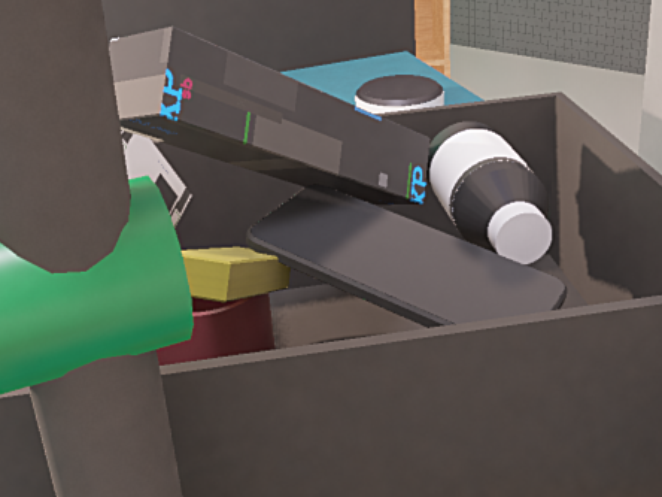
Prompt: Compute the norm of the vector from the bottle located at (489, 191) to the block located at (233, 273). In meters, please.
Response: 0.161

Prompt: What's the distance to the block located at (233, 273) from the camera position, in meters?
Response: 0.410

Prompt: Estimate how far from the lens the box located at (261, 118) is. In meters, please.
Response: 0.450

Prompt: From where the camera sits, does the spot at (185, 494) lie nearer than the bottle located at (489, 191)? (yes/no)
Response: Yes.

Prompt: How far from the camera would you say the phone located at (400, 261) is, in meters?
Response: 0.471

